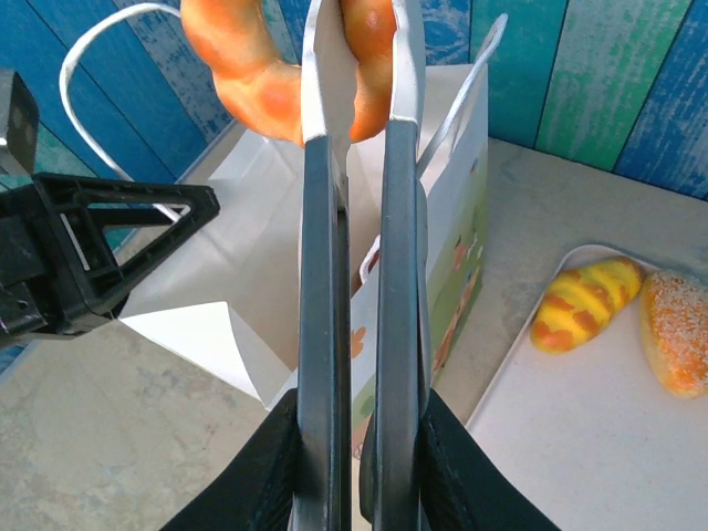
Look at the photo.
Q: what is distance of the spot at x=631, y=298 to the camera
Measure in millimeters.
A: about 400 mm
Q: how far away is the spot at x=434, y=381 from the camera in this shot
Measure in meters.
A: about 0.420 m
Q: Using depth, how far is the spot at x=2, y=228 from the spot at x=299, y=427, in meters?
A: about 0.174 m
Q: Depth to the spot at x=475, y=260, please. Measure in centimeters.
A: about 38.1 cm
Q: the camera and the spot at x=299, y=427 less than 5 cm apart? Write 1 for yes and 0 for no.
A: 0
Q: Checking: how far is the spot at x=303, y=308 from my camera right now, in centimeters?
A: about 8.5 cm
